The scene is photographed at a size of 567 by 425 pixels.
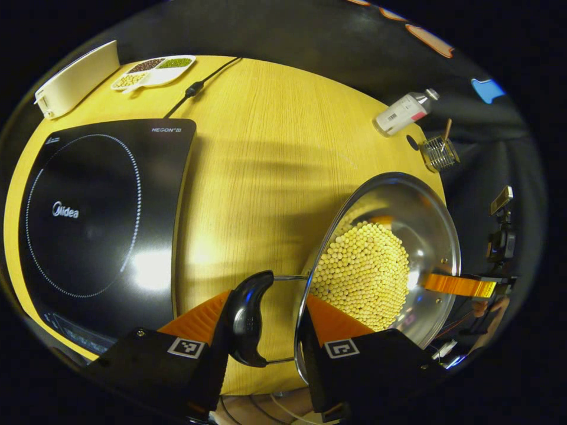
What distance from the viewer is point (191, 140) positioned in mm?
163

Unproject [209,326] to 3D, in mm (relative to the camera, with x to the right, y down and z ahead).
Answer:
(-40, 73, 81)

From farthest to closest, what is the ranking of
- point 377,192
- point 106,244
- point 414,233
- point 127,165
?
point 414,233 → point 377,192 → point 127,165 → point 106,244

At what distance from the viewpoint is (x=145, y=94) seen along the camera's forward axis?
0.192 metres

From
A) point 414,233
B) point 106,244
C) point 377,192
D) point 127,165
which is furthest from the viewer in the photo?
point 414,233

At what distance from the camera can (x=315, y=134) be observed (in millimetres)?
275

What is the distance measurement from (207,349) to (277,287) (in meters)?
0.150

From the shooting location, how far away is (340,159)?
0.279m

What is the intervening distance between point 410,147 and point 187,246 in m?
0.531

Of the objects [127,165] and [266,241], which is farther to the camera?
[266,241]

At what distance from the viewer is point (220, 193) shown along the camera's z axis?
0.208 m

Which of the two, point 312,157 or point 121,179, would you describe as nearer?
point 121,179

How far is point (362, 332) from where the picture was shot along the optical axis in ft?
0.250

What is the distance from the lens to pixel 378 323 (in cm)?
18.1

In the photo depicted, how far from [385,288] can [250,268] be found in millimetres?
176

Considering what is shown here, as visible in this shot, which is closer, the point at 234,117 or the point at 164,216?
the point at 164,216

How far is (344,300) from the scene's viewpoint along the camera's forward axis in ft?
0.599

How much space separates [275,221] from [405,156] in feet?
1.198

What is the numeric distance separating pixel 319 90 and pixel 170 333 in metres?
0.455

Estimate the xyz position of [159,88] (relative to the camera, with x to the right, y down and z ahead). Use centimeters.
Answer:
(-20.6, -24.7, 20.2)

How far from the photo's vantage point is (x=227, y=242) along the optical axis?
19.8cm

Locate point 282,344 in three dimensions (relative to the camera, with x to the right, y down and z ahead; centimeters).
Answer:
(0.4, 18.9, 18.4)

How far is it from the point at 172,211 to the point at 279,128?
0.200m
